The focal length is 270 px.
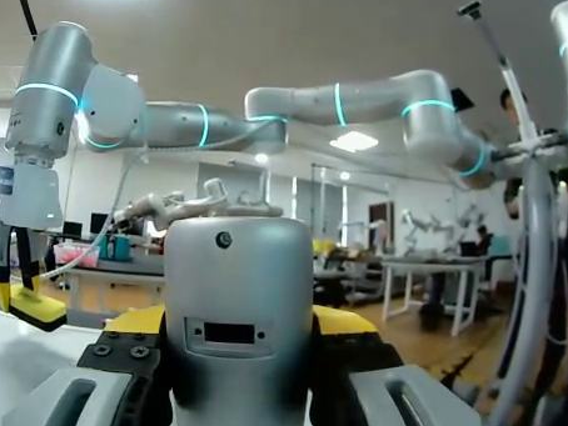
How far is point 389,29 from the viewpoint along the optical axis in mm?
1716

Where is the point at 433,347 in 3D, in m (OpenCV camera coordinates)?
(1.406, 1.232, 1.916)

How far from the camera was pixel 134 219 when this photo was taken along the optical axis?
1357mm

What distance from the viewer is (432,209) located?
12.118ft

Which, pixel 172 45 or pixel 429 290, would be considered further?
pixel 429 290

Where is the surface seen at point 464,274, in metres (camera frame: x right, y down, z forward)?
(1.849, 0.635, 2.180)

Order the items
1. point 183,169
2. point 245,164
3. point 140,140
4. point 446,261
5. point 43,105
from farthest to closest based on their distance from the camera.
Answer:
point 245,164
point 183,169
point 446,261
point 140,140
point 43,105

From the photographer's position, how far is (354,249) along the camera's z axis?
3.985 meters

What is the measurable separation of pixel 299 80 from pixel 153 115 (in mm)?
2564

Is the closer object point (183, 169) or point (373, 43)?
point (373, 43)

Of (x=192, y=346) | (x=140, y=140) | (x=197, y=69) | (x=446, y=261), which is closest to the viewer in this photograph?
(x=192, y=346)

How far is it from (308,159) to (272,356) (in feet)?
16.262

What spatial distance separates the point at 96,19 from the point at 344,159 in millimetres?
4345

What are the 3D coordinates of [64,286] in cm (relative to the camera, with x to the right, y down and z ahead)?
(-297.7, 110.9, 264.1)

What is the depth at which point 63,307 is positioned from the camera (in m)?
0.240

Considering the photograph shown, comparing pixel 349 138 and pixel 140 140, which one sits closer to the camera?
pixel 140 140

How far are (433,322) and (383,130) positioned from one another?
274.8 centimetres

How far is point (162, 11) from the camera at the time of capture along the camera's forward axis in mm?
1484

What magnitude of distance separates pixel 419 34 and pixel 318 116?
2079 mm

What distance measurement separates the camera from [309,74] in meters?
2.507

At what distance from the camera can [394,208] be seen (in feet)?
16.242

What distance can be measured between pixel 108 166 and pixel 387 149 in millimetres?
4880

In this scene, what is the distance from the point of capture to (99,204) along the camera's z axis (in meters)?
3.607
